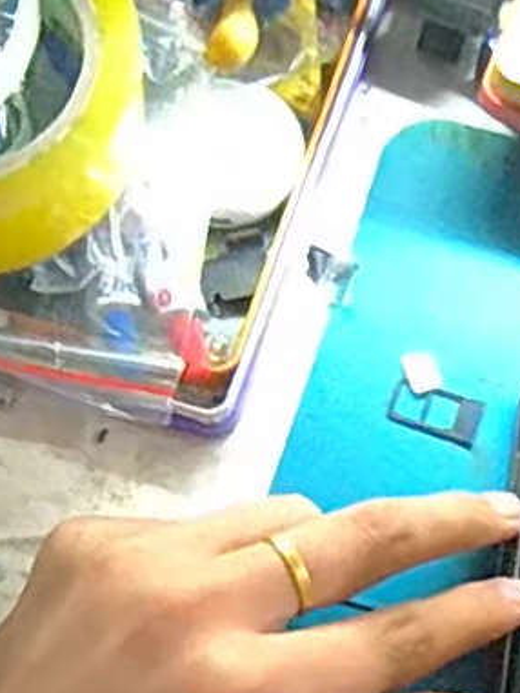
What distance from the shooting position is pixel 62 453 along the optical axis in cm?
31.0

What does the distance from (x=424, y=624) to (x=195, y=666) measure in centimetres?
6.2

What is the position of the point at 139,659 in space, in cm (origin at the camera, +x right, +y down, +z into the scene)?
(-2.7, 7.0, 22.5)

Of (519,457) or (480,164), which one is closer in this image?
(519,457)

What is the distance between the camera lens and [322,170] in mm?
343

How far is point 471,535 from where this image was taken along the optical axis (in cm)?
26.7

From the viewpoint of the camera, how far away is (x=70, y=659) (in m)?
0.240

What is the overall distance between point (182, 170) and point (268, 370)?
0.213 ft

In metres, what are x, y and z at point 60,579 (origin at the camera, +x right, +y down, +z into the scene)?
(-0.050, 0.058, 0.254)

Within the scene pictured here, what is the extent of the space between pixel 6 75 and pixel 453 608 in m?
0.176

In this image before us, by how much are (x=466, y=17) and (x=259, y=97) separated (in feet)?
0.252

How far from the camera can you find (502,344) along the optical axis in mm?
319

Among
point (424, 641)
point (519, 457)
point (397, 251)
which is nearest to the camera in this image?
point (424, 641)

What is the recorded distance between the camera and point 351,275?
326 mm

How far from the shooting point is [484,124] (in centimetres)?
35.9

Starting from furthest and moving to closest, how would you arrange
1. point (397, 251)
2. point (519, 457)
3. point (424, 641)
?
point (397, 251), point (519, 457), point (424, 641)

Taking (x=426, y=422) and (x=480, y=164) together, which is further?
(x=480, y=164)

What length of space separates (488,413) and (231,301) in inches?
3.43

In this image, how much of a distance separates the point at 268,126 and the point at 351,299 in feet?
0.201

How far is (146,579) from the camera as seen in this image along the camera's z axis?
0.236 metres

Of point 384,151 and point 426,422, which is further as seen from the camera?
point 384,151

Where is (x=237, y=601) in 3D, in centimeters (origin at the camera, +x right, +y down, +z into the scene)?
(-0.5, 5.8, 23.0)

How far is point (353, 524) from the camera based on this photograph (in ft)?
0.809
